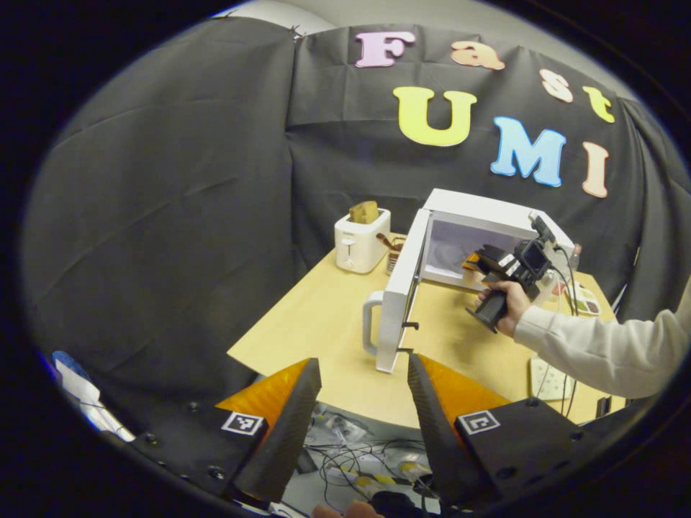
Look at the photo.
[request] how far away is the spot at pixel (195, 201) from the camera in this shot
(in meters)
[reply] Roughly 0.648 meters from the viewpoint.
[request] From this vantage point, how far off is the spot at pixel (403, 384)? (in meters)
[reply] Roughly 0.407 meters.
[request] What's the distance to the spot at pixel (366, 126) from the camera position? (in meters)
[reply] About 0.845 meters.
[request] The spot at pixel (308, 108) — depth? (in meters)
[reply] Roughly 0.839 meters from the viewpoint.
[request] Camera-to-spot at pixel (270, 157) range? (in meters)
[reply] It's 0.886 meters away.
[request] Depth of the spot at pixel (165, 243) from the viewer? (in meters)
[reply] I'd estimate 0.584 meters.
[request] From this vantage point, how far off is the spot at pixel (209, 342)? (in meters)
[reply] I'd say 0.790 meters.
